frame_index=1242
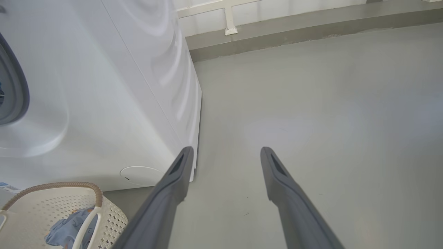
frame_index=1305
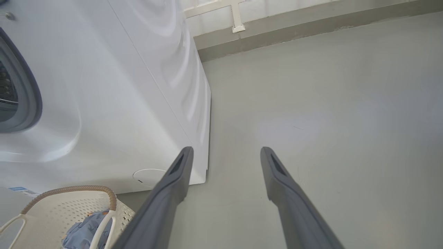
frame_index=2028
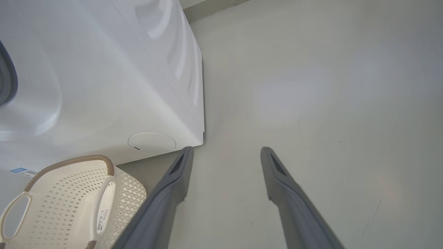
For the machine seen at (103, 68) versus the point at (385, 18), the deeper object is the point at (385, 18).
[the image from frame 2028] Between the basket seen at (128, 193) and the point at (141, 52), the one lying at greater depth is the basket seen at (128, 193).
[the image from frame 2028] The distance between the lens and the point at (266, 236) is 306 millimetres.
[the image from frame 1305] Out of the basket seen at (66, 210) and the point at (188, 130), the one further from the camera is the basket seen at (66, 210).
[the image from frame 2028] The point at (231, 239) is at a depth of 322 millimetres.
